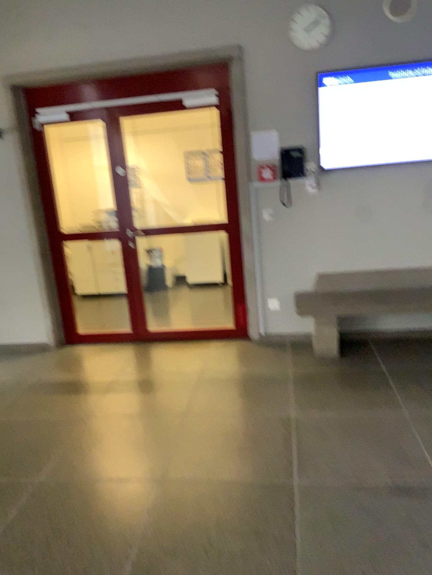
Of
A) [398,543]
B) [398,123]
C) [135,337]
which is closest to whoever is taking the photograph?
[398,543]

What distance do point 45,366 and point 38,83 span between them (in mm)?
2463

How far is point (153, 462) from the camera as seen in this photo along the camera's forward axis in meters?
2.67

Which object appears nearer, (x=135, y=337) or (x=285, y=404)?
(x=285, y=404)

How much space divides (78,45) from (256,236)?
217cm

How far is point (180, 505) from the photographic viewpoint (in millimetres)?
2295

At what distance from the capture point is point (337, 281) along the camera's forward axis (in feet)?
13.2

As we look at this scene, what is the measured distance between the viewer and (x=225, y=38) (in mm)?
3816

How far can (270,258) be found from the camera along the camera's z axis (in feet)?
13.7

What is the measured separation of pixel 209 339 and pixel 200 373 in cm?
72

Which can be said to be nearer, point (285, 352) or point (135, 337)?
point (285, 352)

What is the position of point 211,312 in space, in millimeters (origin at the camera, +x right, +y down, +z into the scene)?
(-34, 302, 4660)

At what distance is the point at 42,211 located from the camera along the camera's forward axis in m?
4.39

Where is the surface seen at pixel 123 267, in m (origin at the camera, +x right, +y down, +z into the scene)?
(-0.85, -0.13, 4.48)

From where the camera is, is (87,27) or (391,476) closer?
(391,476)

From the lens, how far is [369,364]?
3.75 m

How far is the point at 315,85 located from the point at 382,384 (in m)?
2.33

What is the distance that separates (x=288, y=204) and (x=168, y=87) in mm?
1392

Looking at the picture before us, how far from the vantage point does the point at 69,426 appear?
124 inches

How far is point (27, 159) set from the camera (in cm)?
429

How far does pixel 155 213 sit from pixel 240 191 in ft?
2.79

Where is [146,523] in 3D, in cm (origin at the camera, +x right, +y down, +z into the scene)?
(-32, 112, 221)

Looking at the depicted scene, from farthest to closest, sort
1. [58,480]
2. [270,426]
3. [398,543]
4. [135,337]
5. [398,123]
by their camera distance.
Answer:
1. [135,337]
2. [398,123]
3. [270,426]
4. [58,480]
5. [398,543]
